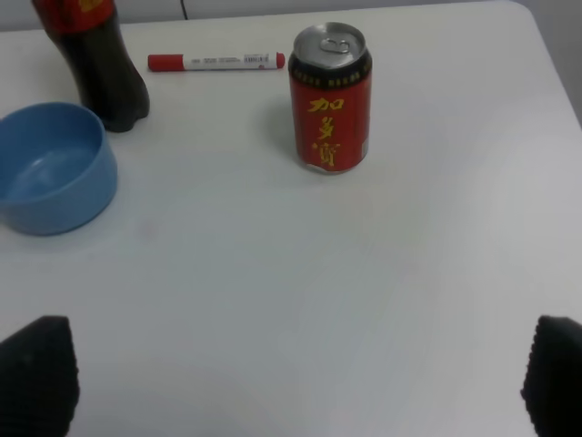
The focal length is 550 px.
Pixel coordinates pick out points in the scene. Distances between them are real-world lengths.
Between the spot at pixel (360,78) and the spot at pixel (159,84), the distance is 10.3 inches.
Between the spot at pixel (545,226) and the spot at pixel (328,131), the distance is 7.7 inches.
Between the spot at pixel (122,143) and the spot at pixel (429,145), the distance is 11.7 inches.
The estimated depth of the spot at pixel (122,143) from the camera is 21.5 inches.
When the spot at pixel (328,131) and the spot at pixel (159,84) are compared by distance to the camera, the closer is the spot at pixel (328,131).
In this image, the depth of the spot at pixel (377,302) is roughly 16.8 inches.
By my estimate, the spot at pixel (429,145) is 20.8 inches from the camera.
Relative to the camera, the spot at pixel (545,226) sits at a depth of 18.3 inches.
